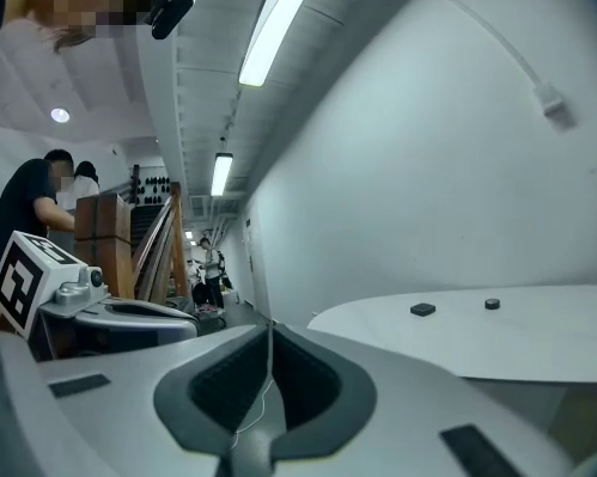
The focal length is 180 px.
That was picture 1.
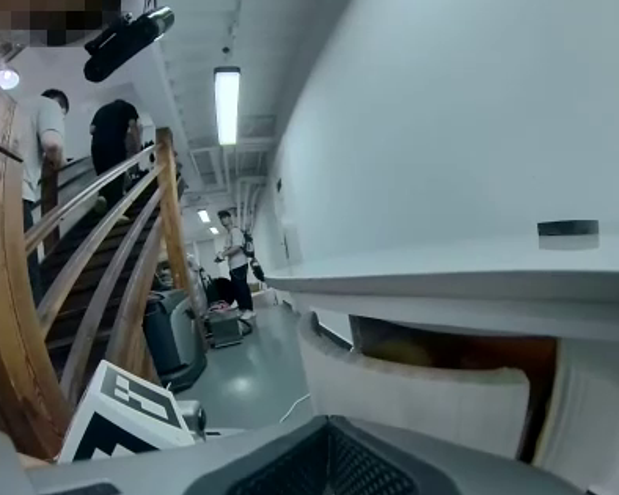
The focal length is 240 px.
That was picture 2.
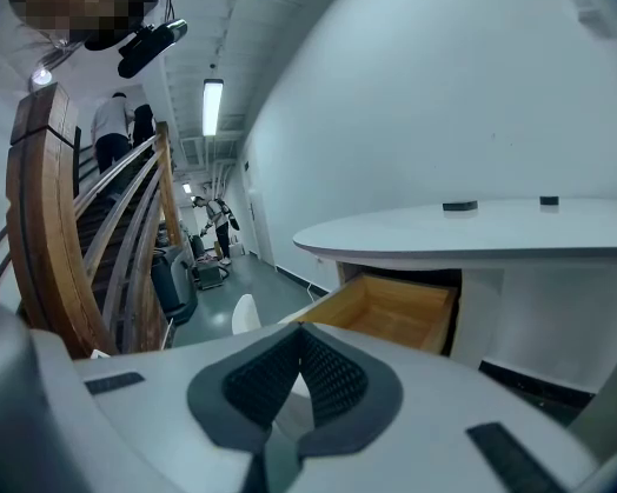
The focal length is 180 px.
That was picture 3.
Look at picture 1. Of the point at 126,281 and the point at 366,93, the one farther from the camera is the point at 366,93.
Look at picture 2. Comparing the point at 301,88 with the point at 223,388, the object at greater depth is the point at 301,88.
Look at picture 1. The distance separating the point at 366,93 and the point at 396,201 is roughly 68.5 cm.
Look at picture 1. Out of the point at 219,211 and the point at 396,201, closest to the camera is the point at 396,201.
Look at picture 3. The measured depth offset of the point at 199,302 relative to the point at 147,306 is 94.6 cm.
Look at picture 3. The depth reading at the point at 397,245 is 19.0 cm.
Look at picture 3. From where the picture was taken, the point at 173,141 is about 223.6 cm away.
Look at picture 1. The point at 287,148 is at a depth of 181.8 cm.
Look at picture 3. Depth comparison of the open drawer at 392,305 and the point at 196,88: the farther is the point at 196,88.
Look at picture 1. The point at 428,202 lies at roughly 76.2 cm from the camera.
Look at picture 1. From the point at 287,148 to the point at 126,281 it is 183.7 cm.
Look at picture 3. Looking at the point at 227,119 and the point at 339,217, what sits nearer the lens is the point at 339,217.
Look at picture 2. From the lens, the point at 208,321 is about 240.2 cm away.
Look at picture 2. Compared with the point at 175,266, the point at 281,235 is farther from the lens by 143.5 cm.
